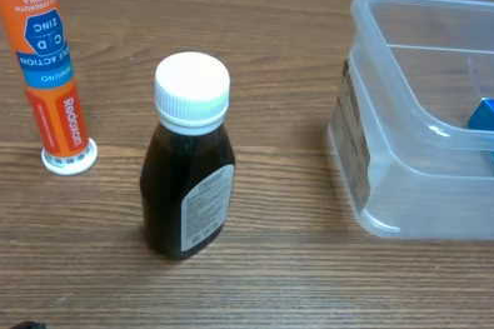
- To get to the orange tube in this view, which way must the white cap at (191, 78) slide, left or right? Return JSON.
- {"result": "left"}
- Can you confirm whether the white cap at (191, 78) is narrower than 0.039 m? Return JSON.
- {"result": true}
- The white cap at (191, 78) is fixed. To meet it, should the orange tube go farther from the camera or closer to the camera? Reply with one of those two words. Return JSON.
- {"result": "closer"}
